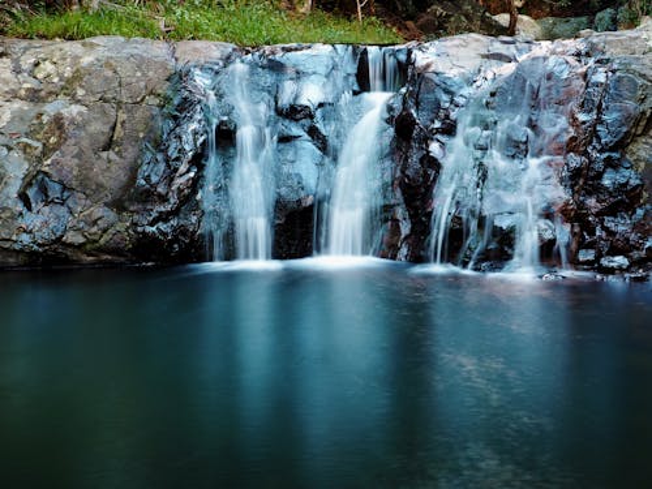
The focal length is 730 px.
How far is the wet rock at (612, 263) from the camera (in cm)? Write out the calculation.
Opposite edges: (599, 263), (630, 263)
Physical size ~ 37.6 cm
Size in the image = 630 - 599 = 31 px
Depth = focal length * physical size / size in the image = 730 * 37.6 / 31 = 885.4 cm
